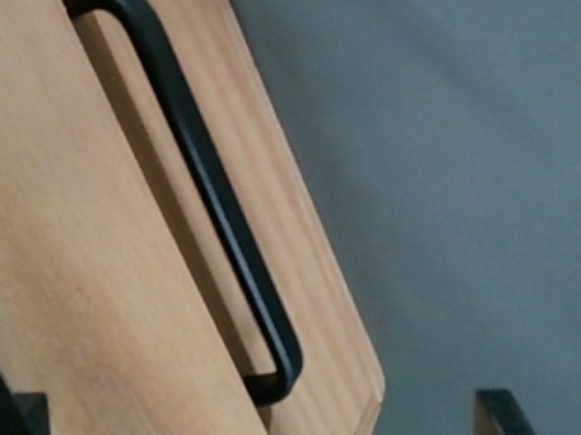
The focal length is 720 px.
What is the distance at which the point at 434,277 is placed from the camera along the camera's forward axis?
0.390 meters

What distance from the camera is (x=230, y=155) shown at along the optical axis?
32.9 cm

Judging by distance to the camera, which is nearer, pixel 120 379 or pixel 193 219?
pixel 120 379

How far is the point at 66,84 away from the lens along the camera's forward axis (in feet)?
0.615

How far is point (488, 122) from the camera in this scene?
341mm

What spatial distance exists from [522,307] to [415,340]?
0.065 meters

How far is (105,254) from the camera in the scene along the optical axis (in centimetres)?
18.8

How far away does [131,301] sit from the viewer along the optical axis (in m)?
0.192

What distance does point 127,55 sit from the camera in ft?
0.889

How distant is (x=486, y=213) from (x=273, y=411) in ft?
0.471

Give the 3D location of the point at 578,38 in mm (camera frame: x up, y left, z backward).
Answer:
(79, -127, -309)

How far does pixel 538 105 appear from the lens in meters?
0.329

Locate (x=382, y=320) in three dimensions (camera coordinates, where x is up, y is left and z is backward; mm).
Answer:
(-58, -52, -416)

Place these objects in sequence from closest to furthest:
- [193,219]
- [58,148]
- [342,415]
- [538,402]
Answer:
[58,148], [193,219], [342,415], [538,402]

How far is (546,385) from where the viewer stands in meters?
0.396

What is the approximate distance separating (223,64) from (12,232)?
194 millimetres

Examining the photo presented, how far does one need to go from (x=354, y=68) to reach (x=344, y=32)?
0.060 ft

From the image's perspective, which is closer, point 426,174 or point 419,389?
point 426,174

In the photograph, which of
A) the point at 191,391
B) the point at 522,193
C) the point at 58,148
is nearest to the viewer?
the point at 58,148

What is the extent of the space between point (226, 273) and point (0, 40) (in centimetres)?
14.8

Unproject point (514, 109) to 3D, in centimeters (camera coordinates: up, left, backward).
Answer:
(5.1, -10.5, -33.3)

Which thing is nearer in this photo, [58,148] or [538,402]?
[58,148]
